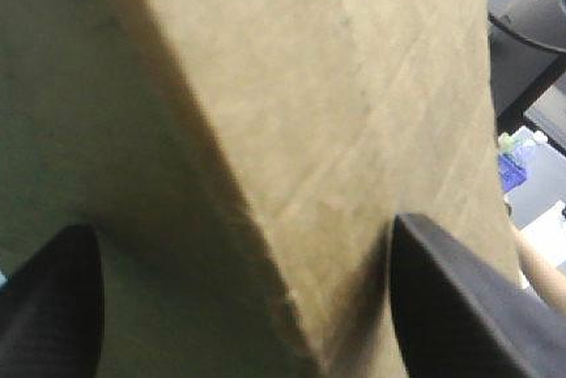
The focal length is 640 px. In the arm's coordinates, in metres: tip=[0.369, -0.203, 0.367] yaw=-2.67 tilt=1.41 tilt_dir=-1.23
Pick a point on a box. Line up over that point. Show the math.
Box: pixel (256, 76)
Going straight down, the gripper lands at: (246, 265)
Error right in the picture ≈ -0.026 m
Error up in the picture ≈ -0.008 m, ignoring height (the point only appears above the landing spot because of the viewpoint)
Picture right, in the arm's axes = (cos(yaw), sin(yaw)) = (cos(-2.67), sin(-2.67)) = (-0.891, -0.454)
Picture up, in the arm's axes = (-sin(yaw), cos(yaw)) = (0.454, -0.891)
Move = error right × picture right + error up × picture up = -0.026 × (-0.891, -0.454) + (-0.008) × (0.454, -0.891) = (0.020, 0.019) m
Target = tip + move = (0.369, -0.203) + (0.020, 0.019) = (0.389, -0.184) m
Distance to move = √(0.020² + 0.019²) = 0.028 m
Lined up before the move (within 0.02 m)? 0.028 ≥ 0.02, so no
